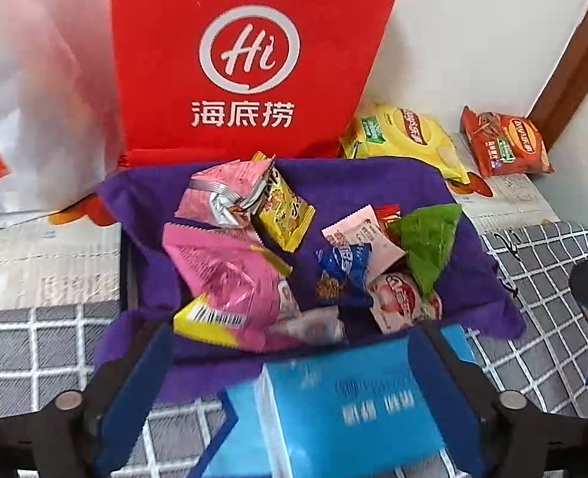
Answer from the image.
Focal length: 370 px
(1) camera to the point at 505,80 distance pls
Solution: 19.8 inches from the camera.
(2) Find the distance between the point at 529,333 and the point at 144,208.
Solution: It's about 15.9 inches.
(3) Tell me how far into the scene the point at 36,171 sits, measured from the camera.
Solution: Somewhere near 10.3 inches.
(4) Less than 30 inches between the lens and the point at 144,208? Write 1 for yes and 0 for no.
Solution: 1
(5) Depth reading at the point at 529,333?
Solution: Estimated at 12.7 inches.
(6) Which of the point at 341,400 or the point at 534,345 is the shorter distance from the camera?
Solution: The point at 341,400 is closer.
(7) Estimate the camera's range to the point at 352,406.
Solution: The point at 352,406 sits about 8.0 inches away.
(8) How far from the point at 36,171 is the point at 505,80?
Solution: 26.0 inches
